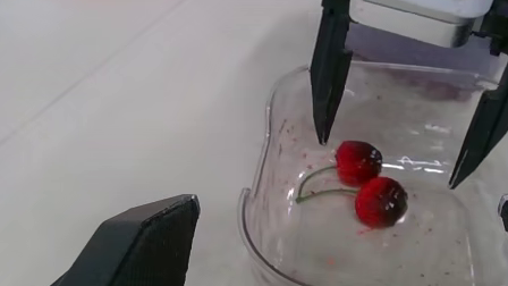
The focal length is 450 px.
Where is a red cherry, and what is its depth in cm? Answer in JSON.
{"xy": [380, 203], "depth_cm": 26.5}
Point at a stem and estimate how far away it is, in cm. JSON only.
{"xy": [327, 192], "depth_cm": 29.0}
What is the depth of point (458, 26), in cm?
13.0
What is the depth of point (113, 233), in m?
0.072
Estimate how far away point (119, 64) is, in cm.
37.8
